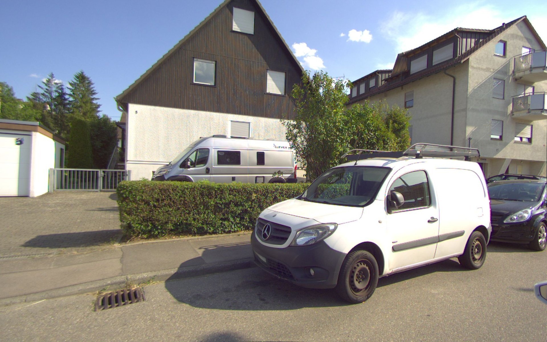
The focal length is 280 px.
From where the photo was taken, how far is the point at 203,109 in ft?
44.8

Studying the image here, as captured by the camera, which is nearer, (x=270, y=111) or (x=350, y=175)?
(x=350, y=175)

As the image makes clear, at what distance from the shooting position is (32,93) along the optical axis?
6256 centimetres

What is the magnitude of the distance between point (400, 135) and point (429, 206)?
6.75 metres

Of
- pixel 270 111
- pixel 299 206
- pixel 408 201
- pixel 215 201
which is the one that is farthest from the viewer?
pixel 270 111

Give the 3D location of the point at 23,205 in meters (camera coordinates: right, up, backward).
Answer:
(-7.49, -0.94, -8.35)

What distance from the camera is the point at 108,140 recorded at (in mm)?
20832

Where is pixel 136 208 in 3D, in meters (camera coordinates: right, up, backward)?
(-2.51, -0.62, -5.05)

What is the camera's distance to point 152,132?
1300 cm

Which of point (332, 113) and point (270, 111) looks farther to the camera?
point (270, 111)

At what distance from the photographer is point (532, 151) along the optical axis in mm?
21374

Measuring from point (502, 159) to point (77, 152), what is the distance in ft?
93.8

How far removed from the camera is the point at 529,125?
69.6 ft

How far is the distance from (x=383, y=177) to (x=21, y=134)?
11.9 metres

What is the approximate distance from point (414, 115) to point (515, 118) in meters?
6.69

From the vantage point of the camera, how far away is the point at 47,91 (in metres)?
63.5

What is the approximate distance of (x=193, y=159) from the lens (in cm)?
1048

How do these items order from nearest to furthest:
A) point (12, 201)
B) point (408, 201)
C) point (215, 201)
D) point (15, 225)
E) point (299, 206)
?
point (299, 206) → point (408, 201) → point (215, 201) → point (15, 225) → point (12, 201)

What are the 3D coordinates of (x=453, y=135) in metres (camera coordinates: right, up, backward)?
(12.34, 2.50, -19.47)

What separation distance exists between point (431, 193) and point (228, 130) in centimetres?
1141

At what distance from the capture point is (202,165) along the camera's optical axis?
10618mm

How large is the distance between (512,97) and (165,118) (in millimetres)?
23423
